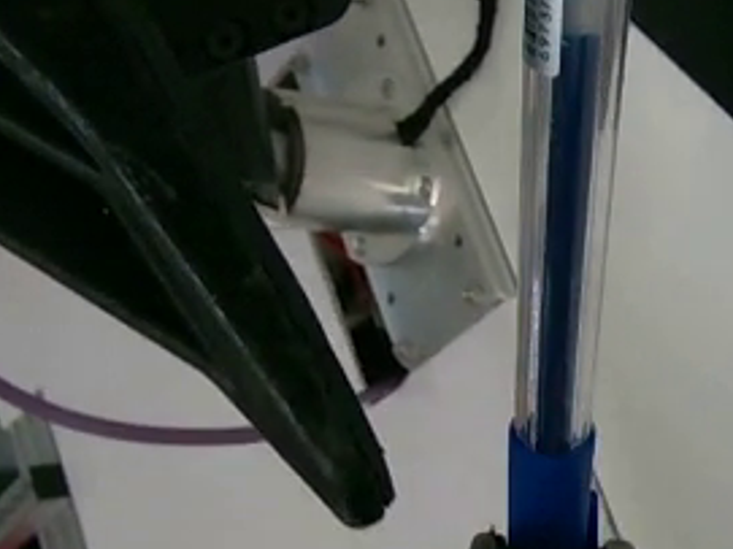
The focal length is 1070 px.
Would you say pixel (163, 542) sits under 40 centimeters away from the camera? No
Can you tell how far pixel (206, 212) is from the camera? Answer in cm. Pixel (206, 212) sits about 10.9 centimeters away.
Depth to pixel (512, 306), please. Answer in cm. That's 51.3 centimeters.
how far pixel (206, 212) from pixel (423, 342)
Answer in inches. It's about 17.7 inches.
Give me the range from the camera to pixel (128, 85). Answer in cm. About 11.1 centimeters.
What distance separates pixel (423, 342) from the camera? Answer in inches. The camera is 21.8 inches from pixel (423, 342).
